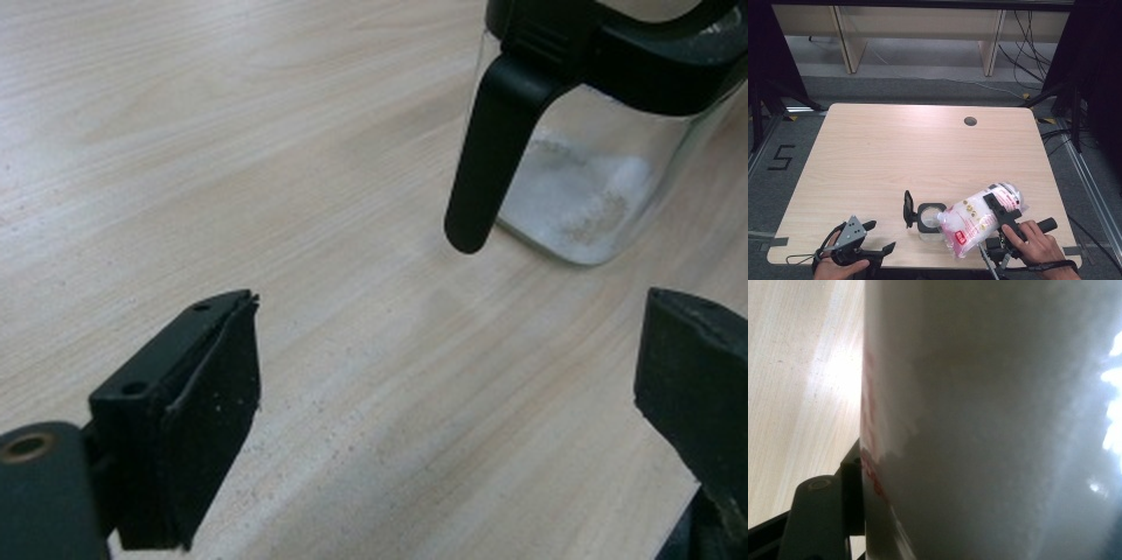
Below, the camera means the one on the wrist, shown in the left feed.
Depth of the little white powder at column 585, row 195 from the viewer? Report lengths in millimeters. 162 mm
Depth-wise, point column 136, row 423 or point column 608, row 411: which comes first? point column 136, row 423
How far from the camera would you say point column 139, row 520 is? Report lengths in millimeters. 68 mm
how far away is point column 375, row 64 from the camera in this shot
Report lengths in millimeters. 271 mm
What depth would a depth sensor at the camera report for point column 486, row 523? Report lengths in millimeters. 129 mm
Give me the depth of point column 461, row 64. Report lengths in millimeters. 277 mm
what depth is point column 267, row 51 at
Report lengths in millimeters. 272 mm
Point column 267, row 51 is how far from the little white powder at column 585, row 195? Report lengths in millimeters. 191 mm
